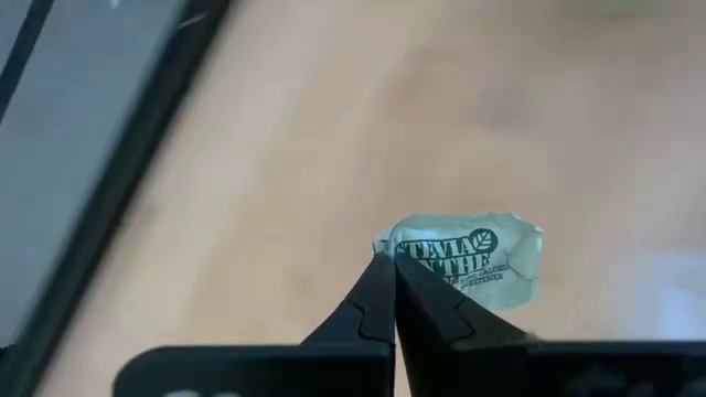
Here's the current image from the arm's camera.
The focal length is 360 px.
### From the camera, how far is the Stevia packet at (469,259)?
(1) 2.7 inches
(2) 4.0 inches
(2) 4.0 inches

### Need depth of pixel (106,197) from the camera.
(1) 9.0 inches
(2) 5.1 inches
(1) 9.0 inches

### Is pixel (230,249) further away from the camera than pixel (366,281)?
(1) No
(2) Yes
(2) Yes

